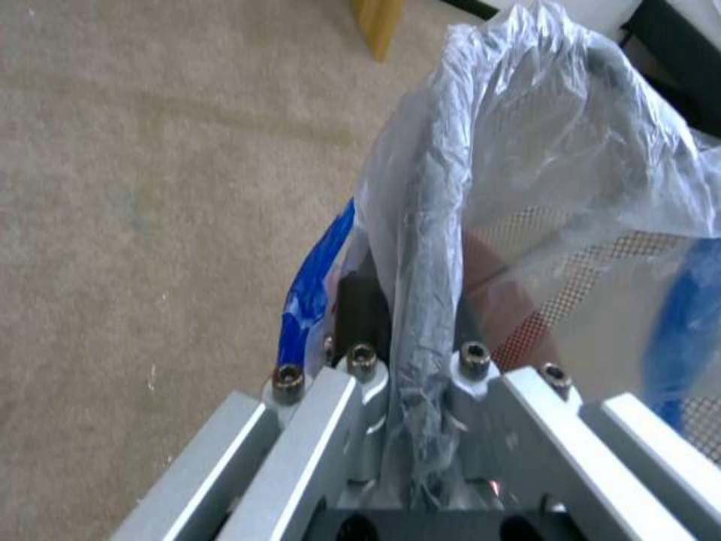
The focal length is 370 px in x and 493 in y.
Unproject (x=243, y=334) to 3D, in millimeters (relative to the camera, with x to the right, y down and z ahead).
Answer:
(-164, 68, 513)

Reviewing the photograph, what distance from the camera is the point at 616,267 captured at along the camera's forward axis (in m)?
0.187

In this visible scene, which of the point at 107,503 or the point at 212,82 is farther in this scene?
the point at 212,82

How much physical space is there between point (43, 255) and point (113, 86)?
0.286m

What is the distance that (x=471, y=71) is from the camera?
0.117m

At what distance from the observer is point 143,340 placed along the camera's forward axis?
459mm

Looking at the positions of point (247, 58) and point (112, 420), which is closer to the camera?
point (112, 420)

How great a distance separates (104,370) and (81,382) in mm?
23

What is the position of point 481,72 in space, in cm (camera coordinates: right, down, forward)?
(3.9, -4.8, 12.0)

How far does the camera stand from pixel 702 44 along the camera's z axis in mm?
1655

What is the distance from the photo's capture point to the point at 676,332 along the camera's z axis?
0.605 ft

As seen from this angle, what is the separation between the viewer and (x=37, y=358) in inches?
16.06

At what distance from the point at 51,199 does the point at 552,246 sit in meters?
0.610

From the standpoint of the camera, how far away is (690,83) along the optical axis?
1.711 meters

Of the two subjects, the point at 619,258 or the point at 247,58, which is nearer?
the point at 619,258

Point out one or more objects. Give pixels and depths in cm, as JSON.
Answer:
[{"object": "trash bin", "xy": [429, 263], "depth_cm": 10.1}]

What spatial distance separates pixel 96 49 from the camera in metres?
0.655

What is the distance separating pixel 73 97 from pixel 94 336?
0.341m
